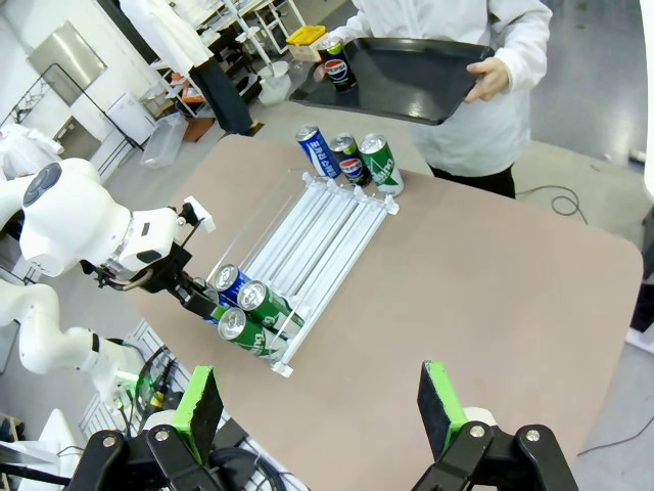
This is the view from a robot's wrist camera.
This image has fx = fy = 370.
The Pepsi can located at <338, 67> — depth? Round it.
It's roughly 63 cm from the lens.
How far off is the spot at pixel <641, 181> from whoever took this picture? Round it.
Approximately 134 cm.
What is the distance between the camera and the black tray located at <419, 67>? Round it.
60 cm, roughly.
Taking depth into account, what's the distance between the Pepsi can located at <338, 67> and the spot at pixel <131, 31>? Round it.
It's about 424 cm.
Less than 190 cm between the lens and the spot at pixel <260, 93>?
no
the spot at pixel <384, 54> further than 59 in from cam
no
